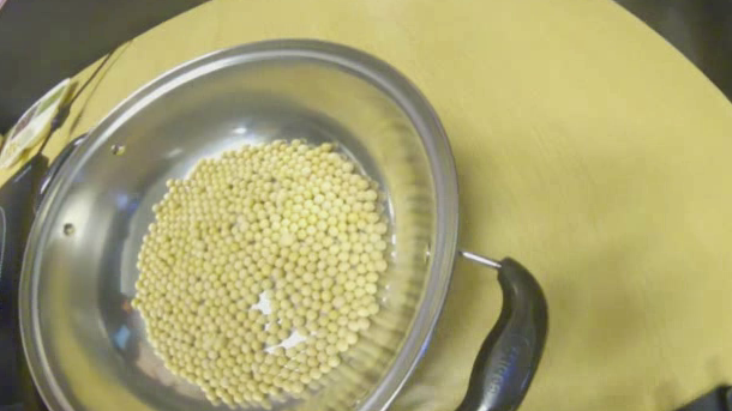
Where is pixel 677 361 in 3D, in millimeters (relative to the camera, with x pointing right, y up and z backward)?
(175, -89, -147)

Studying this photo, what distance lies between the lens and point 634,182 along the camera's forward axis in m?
0.209

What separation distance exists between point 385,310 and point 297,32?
1.093 ft

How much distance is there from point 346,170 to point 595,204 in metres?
0.160

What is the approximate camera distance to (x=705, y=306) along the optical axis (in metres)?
0.158

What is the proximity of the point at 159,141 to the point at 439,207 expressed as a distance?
0.741ft

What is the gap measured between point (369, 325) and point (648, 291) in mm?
165

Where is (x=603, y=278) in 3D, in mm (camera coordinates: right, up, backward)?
(132, -41, -183)

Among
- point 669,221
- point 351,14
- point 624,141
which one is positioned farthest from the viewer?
point 351,14

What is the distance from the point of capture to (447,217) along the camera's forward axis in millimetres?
151

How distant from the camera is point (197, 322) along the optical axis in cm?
22.4

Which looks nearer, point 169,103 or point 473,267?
point 473,267

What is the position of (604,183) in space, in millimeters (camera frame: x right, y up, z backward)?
(149, 23, -213)

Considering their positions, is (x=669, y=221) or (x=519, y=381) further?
(x=669, y=221)

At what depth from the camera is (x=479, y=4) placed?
0.347 meters

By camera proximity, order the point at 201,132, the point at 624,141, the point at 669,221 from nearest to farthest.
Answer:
the point at 669,221 → the point at 624,141 → the point at 201,132

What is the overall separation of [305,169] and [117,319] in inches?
7.33

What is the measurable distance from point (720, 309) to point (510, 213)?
15.5 cm

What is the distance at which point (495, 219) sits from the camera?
0.214 m

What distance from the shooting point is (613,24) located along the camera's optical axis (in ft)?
1.012

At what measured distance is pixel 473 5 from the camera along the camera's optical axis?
34.7cm

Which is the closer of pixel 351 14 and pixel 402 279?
pixel 402 279

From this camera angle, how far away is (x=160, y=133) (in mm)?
261
